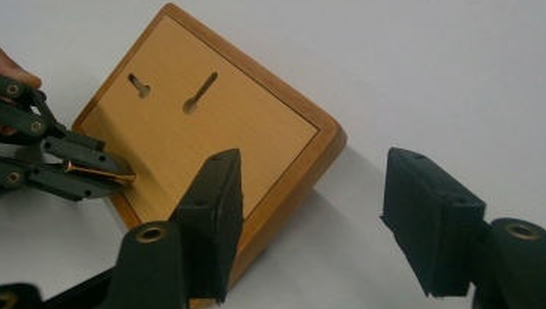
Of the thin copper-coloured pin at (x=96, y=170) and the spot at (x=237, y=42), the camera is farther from the spot at (x=237, y=42).
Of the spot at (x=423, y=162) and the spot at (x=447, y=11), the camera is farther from the spot at (x=447, y=11).
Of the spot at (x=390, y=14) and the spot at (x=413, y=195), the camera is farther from the spot at (x=390, y=14).
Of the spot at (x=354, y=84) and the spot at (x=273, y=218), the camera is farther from the spot at (x=354, y=84).
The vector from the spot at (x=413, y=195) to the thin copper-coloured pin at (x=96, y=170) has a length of sixteen centimetres.
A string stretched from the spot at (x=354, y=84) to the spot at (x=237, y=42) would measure twelve centimetres.
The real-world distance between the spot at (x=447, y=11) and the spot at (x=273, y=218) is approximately twenty-four centimetres.
